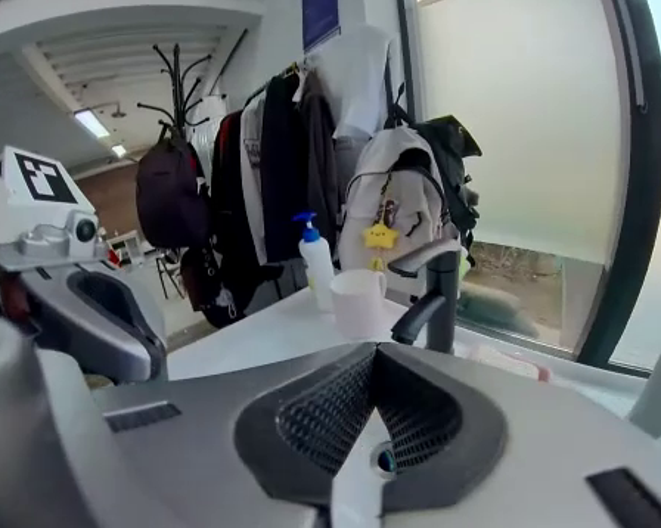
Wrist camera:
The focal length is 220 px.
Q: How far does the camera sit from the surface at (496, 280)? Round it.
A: 98 centimeters from the camera.
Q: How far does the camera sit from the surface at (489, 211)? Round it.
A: 80 centimeters from the camera.
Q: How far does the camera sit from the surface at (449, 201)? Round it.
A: 54 centimeters from the camera.
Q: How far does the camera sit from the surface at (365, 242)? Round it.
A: 56 centimeters from the camera.
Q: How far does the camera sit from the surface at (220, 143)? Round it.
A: 97 centimeters from the camera.
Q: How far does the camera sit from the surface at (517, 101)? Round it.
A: 53 centimeters from the camera.
